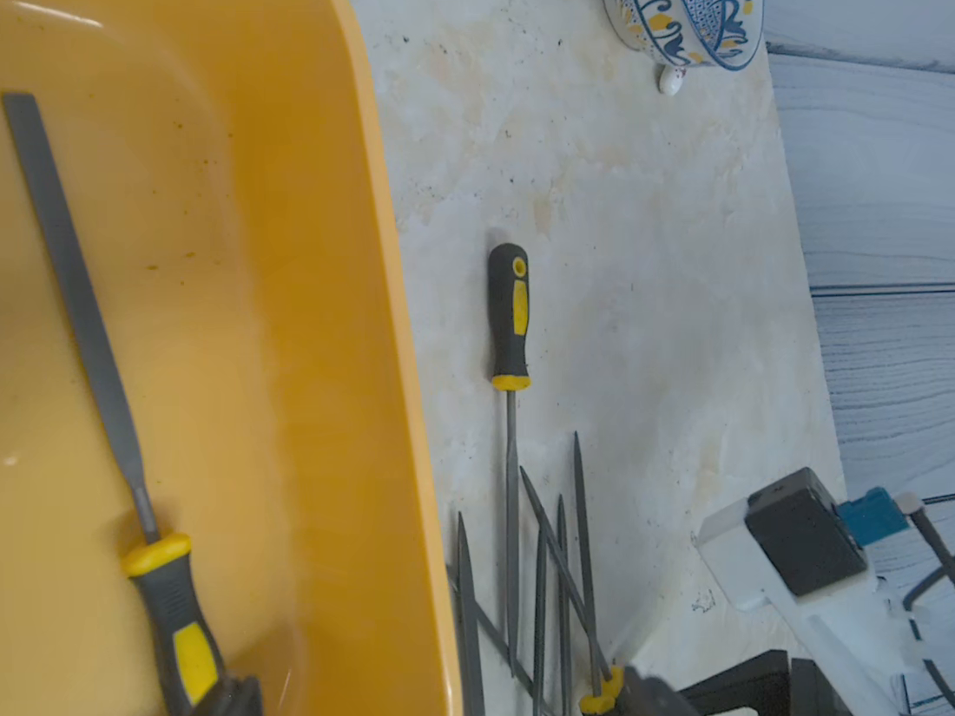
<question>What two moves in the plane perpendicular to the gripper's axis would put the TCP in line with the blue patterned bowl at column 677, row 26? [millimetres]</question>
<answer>right: 138 millimeters and up: 95 millimeters</answer>
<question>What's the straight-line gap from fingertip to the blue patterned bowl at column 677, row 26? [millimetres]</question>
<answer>333 millimeters</answer>
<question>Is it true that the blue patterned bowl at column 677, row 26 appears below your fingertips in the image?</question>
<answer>no</answer>
